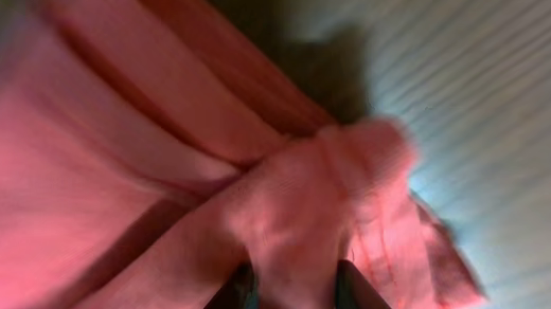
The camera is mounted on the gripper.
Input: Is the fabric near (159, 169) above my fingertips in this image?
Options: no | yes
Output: yes
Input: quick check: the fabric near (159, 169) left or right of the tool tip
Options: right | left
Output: left
